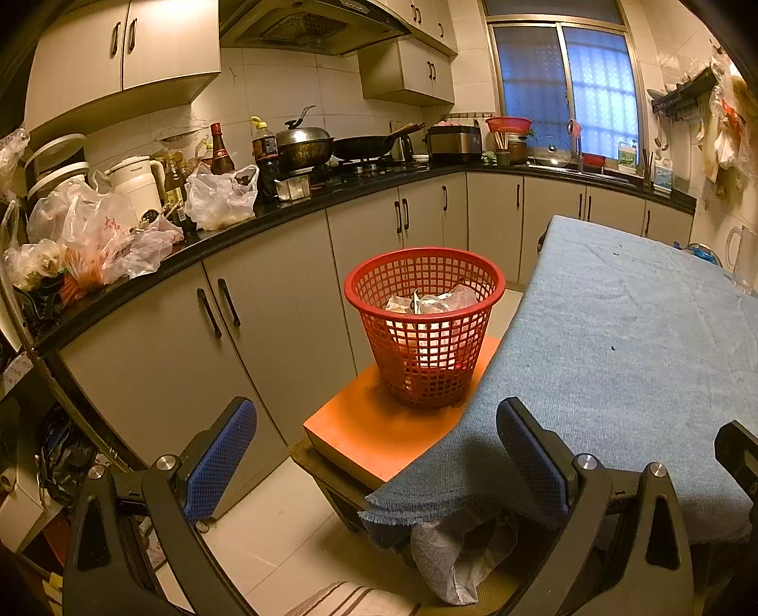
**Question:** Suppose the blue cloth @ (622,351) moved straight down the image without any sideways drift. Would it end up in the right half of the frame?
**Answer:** Yes.

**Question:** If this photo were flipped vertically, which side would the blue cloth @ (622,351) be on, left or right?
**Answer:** Right.

